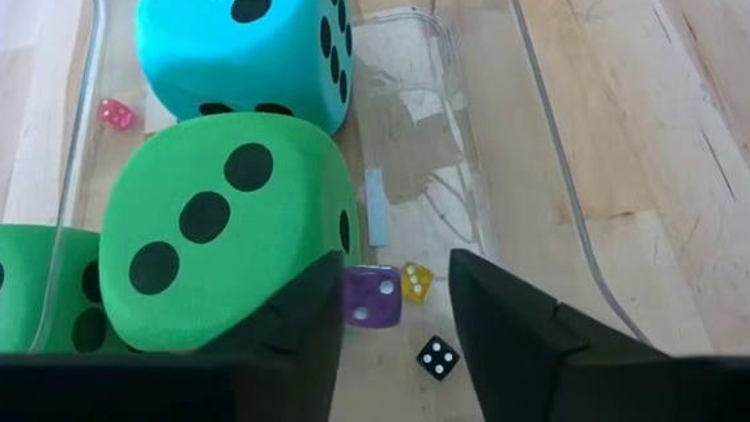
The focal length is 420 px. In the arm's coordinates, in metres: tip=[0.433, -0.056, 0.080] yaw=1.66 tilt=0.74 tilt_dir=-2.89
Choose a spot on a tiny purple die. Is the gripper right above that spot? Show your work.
Tiny purple die: pixel (371, 282)
Where the gripper would land: (414, 306)
Error right in the picture ≈ -0.006 m
Error up in the picture ≈ -0.007 m, ignoring height (the point only appears above the landing spot because of the viewpoint)
Picture right, in the arm's axes = (cos(yaw), sin(yaw)) = (cos(1.66), sin(1.66)) = (-0.089, 0.996)
Picture up, in the arm's axes = (-sin(yaw), cos(yaw)) = (-0.996, -0.089)
Move = error right * picture right + error up * picture up = -0.006 * (-0.089, 0.996) + (-0.007) * (-0.996, -0.089) = (0.008, -0.005) m
Target = tip + move = (0.433, -0.056) + (0.008, -0.005) = (0.441, -0.061) m
Length of the move = sqrt(0.008^2 + (-0.005)^2) = 0.009 m
Lined up (within 0.02 m)? 0.009 < 0.02, so yes
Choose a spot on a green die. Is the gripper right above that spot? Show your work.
Green die: pixel (231, 211)
Where the gripper would land: (414, 306)
Error right in the picture ≈ -0.053 m
Error up in the picture ≈ 0.021 m
Picture right, in the arm's axes = (cos(yaw), sin(yaw)) = (cos(1.66), sin(1.66)) = (-0.089, 0.996)
Picture up, in the arm's axes = (-sin(yaw), cos(yaw)) = (-0.996, -0.089)
Move = error right * picture right + error up * picture up = -0.053 * (-0.089, 0.996) + 0.021 * (-0.996, -0.089) = (-0.016, -0.055) m
Target = tip + move = (0.433, -0.056) + (-0.016, -0.055) = (0.417, -0.111) m
Length of the move = sqrt((-0.016)^2 + (-0.055)^2) = 0.057 m
Lined up (within 0.02 m)? 0.057 >= 0.02, so no
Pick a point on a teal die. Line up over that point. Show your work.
Teal die: pixel (246, 28)
Where the gripper would land: (414, 306)
Error right in the picture ≈ -0.056 m
Error up in the picture ≈ 0.094 m
Picture right, in the arm's axes = (cos(yaw), sin(yaw)) = (cos(1.66), sin(1.66)) = (-0.089, 0.996)
Picture up, in the arm's axes = (-sin(yaw), cos(yaw)) = (-0.996, -0.089)
Move = error right * picture right + error up * picture up = -0.056 * (-0.089, 0.996) + 0.094 * (-0.996, -0.089) = (-0.089, -0.064) m
Target = tip + move = (0.433, -0.056) + (-0.089, -0.064) = (0.344, -0.120) m
Length of the move = sqrt((-0.089)^2 + (-0.064)^2) = 0.110 m
Lined up to begin with (within 0.02 m)? 0.110 >= 0.02, so no
